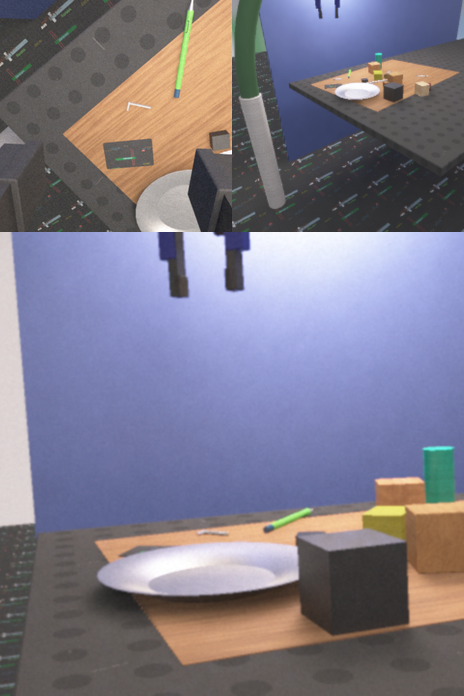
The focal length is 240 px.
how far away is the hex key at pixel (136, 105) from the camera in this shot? 39.0 centimetres
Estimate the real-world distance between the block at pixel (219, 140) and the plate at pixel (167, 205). 16.5 centimetres
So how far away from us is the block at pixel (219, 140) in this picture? 39.3 centimetres
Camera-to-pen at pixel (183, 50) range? 35.1 centimetres
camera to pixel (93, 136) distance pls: 41.8 centimetres
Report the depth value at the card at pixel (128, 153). 42.7 centimetres
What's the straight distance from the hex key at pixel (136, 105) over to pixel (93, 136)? 9.4 centimetres
